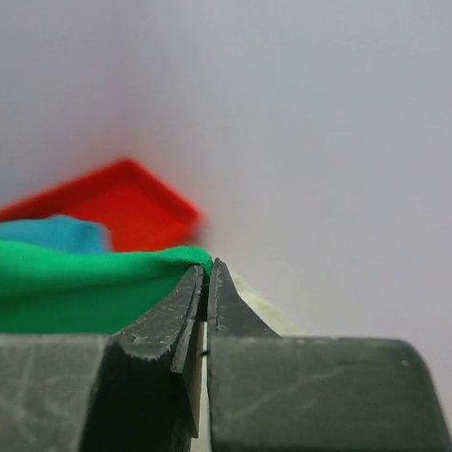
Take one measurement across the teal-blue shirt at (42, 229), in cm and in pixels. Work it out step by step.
Actual size ≈ 21.8 cm
Edges: (6, 222), (109, 243)
Size in the image = √((109 − 6)² + (243 − 222)²) = 105 px
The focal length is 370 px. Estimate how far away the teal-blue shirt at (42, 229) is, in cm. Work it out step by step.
Depth = focal length × actual size / size in the image = 370 × 21.8 / 105 = 76.8 cm
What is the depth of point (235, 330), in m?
0.08
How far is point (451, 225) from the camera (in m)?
0.48
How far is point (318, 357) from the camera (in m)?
0.03
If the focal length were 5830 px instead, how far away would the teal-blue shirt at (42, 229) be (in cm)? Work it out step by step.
Depth = focal length × actual size / size in the image = 5830 × 21.8 / 105 = 1210.4 cm
